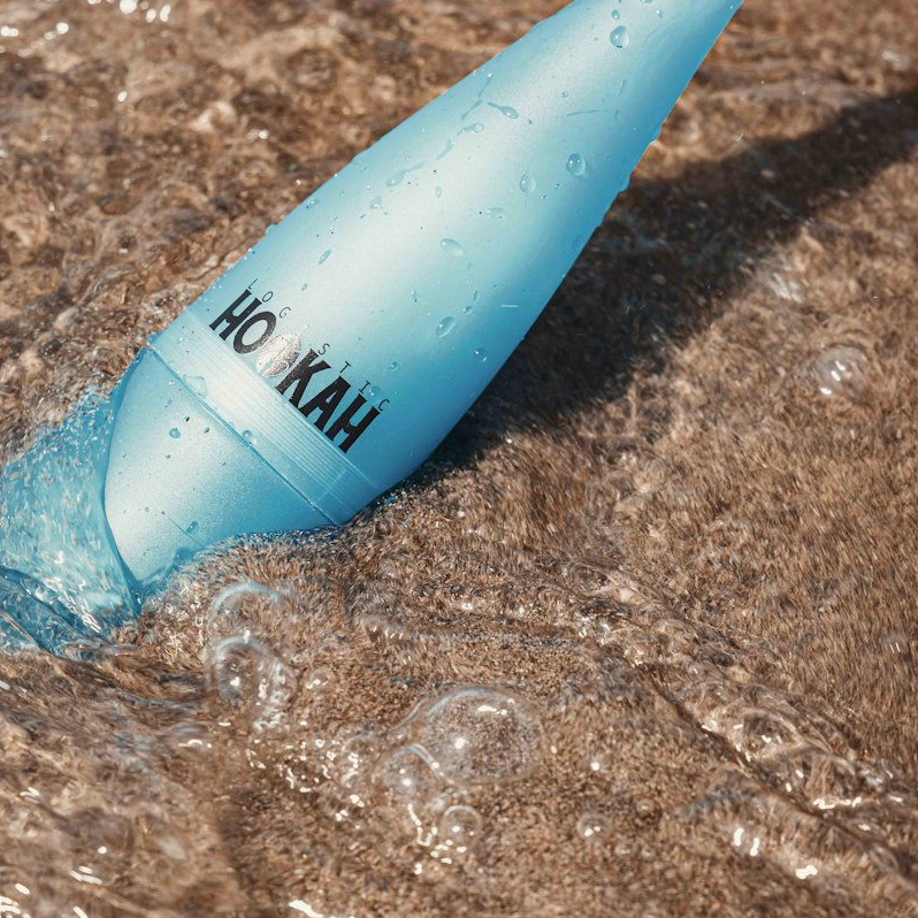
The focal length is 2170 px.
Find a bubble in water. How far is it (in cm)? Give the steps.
Pixel: (477, 735)
Opposite edges: (414, 725), (538, 746)
Size in the image = sqrt((538 - 414)^2 + (746 - 725)^2) = 126 px
Physical size ≈ 1.4 cm
Depth = focal length * physical size / size in the image = 2170 * 1.4 / 126 = 24.1 cm
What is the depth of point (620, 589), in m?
0.258
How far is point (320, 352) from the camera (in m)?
0.238
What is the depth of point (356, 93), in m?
0.315
